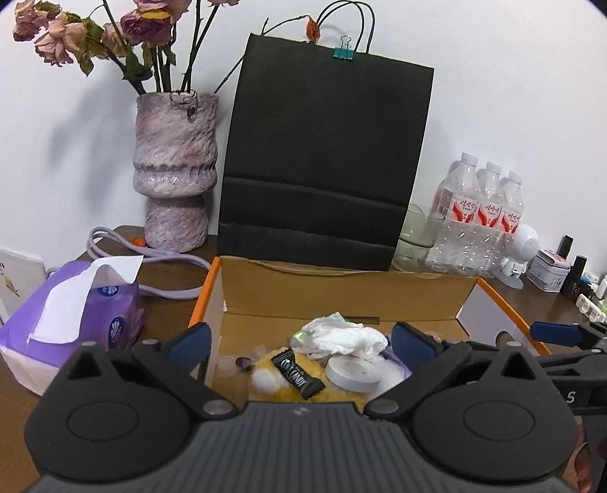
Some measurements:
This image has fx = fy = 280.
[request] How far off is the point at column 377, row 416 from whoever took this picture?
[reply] 5.7cm
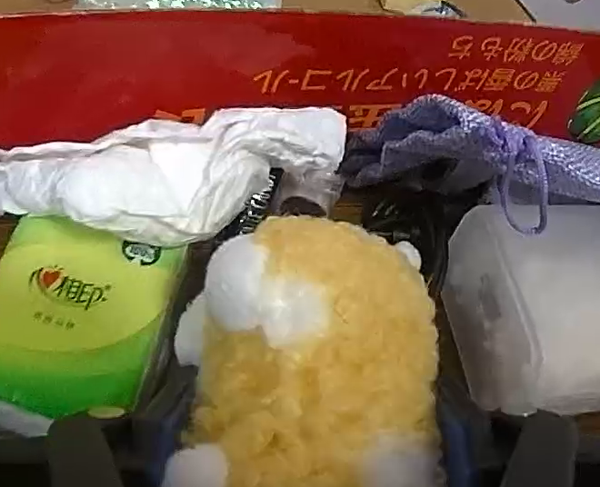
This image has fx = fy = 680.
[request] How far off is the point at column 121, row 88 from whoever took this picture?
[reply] 18.3cm
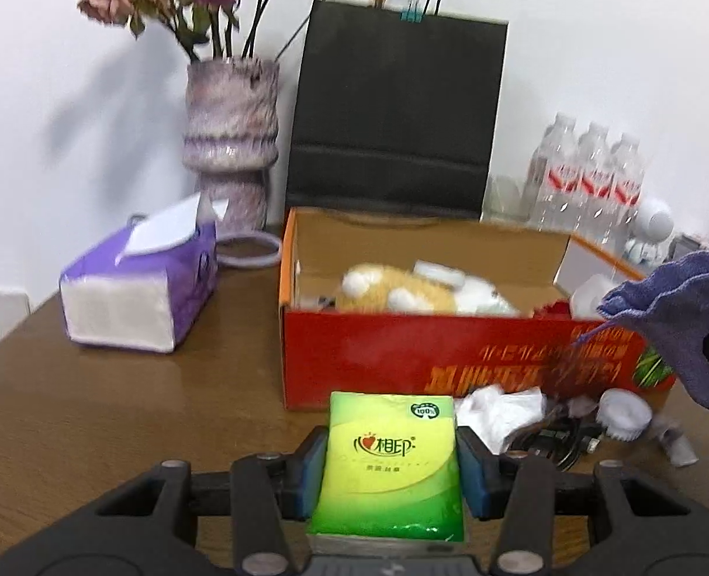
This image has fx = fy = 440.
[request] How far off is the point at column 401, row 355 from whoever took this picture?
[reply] 24.9cm
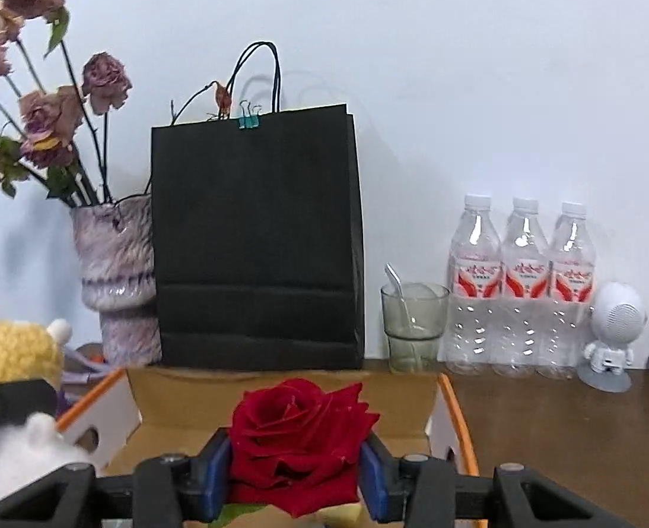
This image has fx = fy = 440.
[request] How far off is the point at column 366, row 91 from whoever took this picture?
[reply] 53.6cm
